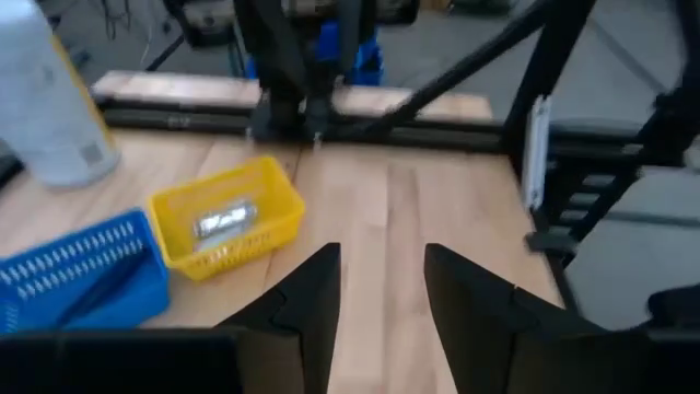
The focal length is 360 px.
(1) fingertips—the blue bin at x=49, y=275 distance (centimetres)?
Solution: about 41.9 centimetres
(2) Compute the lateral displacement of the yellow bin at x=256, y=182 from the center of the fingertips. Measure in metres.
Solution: 0.138 metres to the left
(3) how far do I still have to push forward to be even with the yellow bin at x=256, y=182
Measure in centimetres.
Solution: about 35.0 centimetres
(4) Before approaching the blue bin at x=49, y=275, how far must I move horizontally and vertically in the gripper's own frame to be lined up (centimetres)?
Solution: 32.7 centimetres to the left, 14.3 centimetres down
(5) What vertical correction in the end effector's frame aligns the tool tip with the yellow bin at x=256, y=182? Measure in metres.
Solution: 0.081 metres down
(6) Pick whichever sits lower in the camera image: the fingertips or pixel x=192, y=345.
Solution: pixel x=192, y=345
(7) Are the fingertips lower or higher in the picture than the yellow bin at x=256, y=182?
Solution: lower
